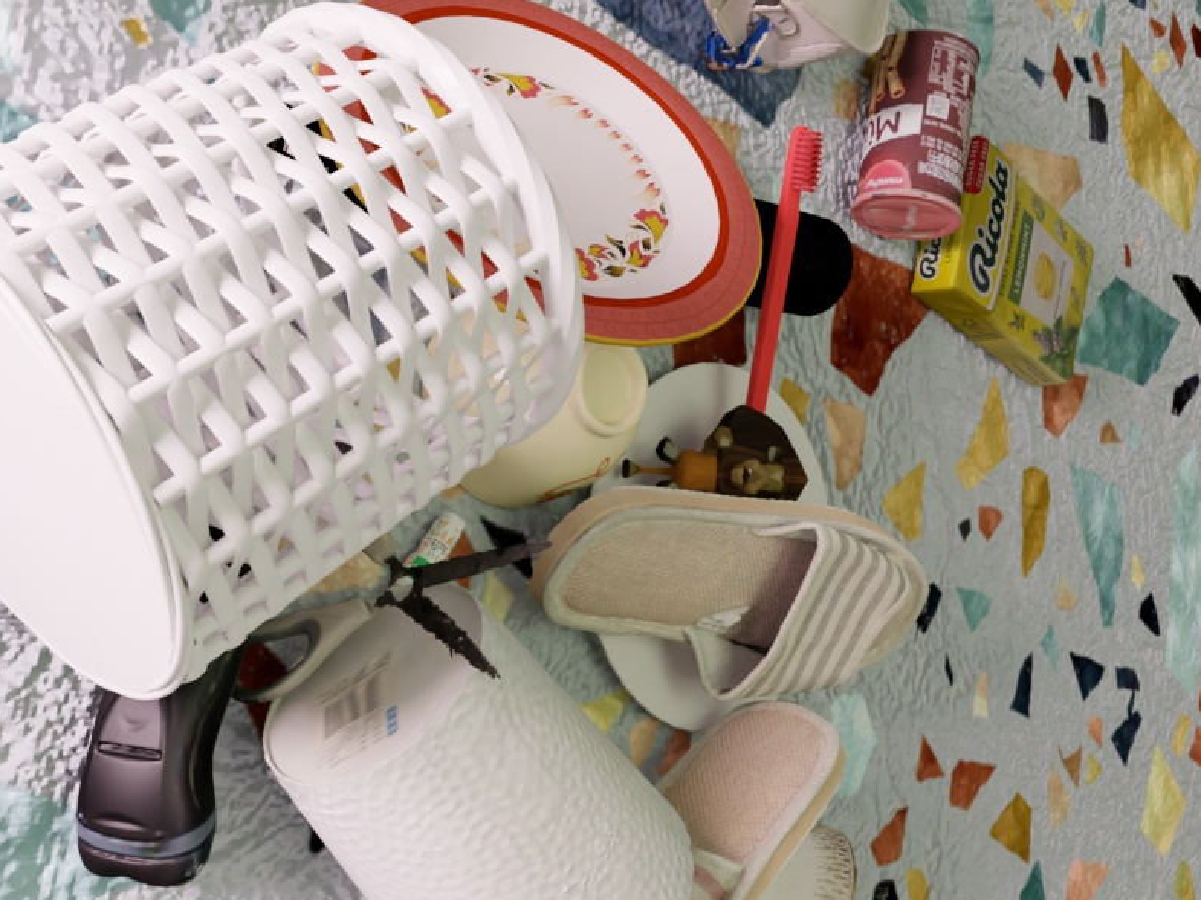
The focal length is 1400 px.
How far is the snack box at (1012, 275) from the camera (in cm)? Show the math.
Edge pixels: (918, 248), (1074, 368)
Physical span: about 14.3 cm
Span in the image = sqrt((1074 - 918)^2 + (368 - 248)^2) = 197 px
Distance from the camera = focal length * physical span / span in the image = 1400 * 14.3 / 197 = 101.6 cm
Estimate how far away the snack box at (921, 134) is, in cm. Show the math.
Edge pixels: (925, 28), (903, 239)
Physical span: about 13.9 cm
Span in the image = sqrt((925 - 903)^2 + (239 - 28)^2) = 212 px
Distance from the camera = focal length * physical span / span in the image = 1400 * 13.9 / 212 = 91.8 cm
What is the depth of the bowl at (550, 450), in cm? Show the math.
Edge pixels: (634, 349), (492, 506)
Physical span: about 10.4 cm
Span in the image = sqrt((634 - 492)^2 + (506 - 349)^2) = 212 px
Distance from the camera = focal length * physical span / span in the image = 1400 * 10.4 / 212 = 68.7 cm
